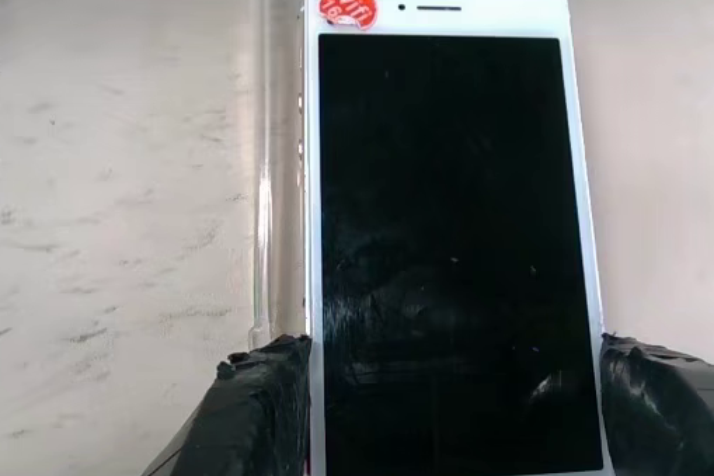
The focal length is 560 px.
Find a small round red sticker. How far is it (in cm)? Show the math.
Location: (344, 3)
Edge pixels: (320, 0), (376, 9)
Apparent size = √((376 − 320)² + (9 − 0)²) = 57 px
Physical size ≈ 1.1 cm
Depth = focal length × physical size ÷ apparent size = 560 × 1.1 ÷ 57 = 10.8 cm
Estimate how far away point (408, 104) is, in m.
0.107
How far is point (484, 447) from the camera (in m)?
0.096
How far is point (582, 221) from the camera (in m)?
0.106
